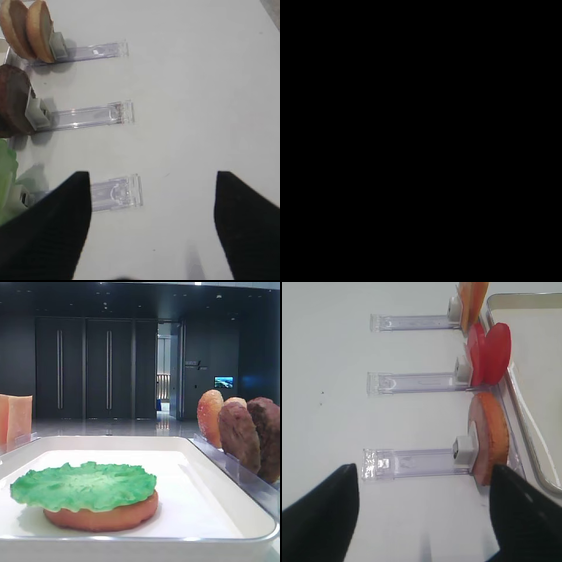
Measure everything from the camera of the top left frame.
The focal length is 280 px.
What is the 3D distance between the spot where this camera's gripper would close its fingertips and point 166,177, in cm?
23.2

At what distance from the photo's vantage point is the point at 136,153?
1.237ft

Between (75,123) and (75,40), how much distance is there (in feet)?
0.653

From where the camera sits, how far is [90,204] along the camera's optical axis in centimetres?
12.5

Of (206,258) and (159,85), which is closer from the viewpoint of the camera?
(206,258)

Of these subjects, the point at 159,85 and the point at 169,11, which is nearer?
the point at 159,85

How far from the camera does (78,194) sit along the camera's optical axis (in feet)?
0.346

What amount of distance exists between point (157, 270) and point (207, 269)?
51mm

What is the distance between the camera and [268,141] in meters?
0.368

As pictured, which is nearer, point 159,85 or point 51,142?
point 51,142

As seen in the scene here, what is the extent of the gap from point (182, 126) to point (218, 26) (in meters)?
0.242

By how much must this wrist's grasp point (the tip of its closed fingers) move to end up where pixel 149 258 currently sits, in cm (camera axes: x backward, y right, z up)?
(-17.9, 0.5, -10.2)

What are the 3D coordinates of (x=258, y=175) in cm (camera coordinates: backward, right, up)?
(-34.1, 14.4, -4.3)

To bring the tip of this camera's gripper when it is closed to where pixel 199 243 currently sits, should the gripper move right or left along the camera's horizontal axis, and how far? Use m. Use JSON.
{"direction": "right", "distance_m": 0.058}

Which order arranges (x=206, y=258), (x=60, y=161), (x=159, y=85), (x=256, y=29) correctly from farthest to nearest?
(x=256, y=29), (x=159, y=85), (x=60, y=161), (x=206, y=258)

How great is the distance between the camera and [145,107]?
423 millimetres

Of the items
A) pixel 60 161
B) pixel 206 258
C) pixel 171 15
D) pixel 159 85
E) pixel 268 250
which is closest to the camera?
pixel 268 250

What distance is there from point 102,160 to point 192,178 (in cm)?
11.9

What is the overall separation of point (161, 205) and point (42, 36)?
303mm

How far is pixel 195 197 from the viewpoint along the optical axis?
33.4cm

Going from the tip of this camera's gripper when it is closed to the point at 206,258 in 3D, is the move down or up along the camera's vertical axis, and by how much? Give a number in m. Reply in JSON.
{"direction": "down", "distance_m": 0.101}

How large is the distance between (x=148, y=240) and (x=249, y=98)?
0.817ft

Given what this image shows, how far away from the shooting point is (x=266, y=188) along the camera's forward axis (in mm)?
331

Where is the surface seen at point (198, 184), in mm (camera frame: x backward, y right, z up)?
(-343, 70, -54)

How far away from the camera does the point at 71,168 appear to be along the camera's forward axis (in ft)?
1.231

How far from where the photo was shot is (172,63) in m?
0.471

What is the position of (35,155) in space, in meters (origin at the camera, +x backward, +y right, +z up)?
(-0.393, -0.140, -0.021)
